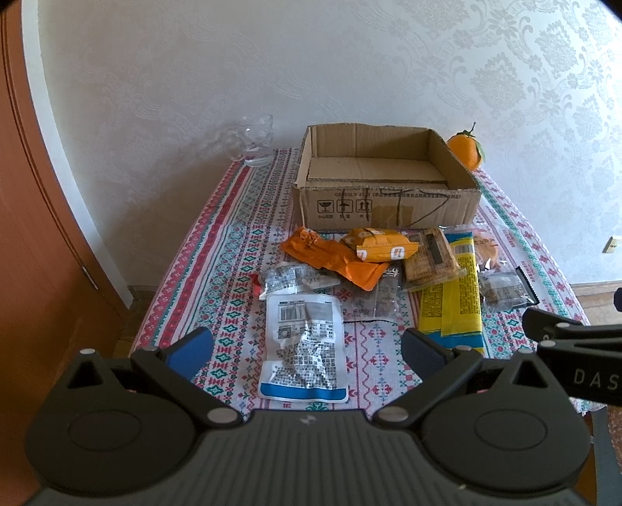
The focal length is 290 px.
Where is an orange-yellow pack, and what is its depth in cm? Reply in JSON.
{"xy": [374, 245], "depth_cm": 30.3}
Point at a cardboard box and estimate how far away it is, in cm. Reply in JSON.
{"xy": [359, 174], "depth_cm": 48.3}
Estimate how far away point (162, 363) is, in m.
0.080
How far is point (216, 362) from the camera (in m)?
0.256
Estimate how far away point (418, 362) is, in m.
0.112
